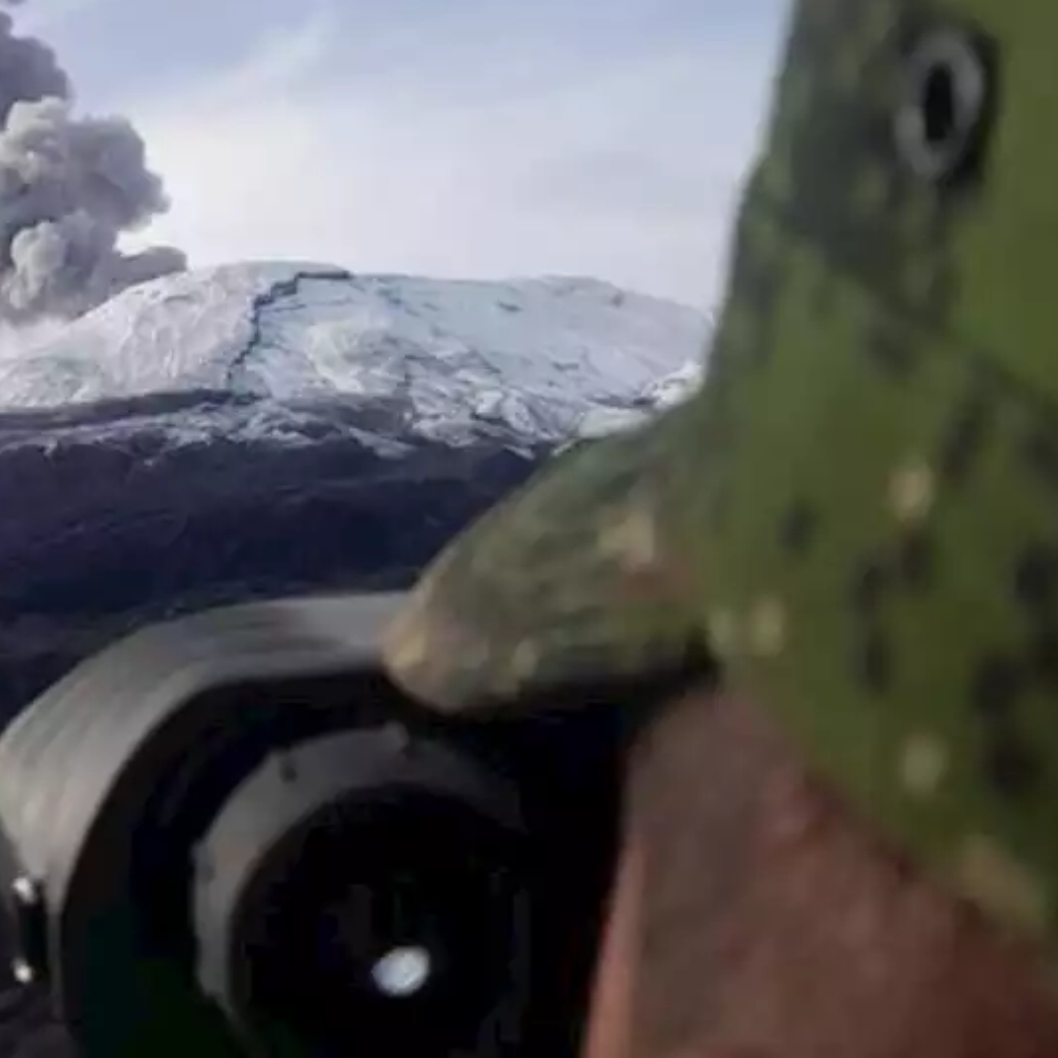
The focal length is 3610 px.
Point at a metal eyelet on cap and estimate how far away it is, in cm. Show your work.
Pixel: (942, 107)
Edge pixels: (934, 182), (952, 28)
Span in the image = sqrt((952 - 934)^2 + (182 - 28)^2) = 155 px
Actual span: about 1.3 cm
Distance = focal length * actual span / span in the image = 3610 * 1.3 / 155 = 30.3 cm
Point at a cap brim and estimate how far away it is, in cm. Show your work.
Pixel: (557, 585)
Edge pixels: (417, 697), (689, 419)
Span in the image = sqrt((689 - 417)^2 + (697 - 419)^2) = 389 px
Actual span: about 3.9 cm
Distance = focal length * actual span / span in the image = 3610 * 3.9 / 389 = 36.2 cm
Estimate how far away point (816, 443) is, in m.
0.319
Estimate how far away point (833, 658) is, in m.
0.314
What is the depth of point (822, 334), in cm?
32.0
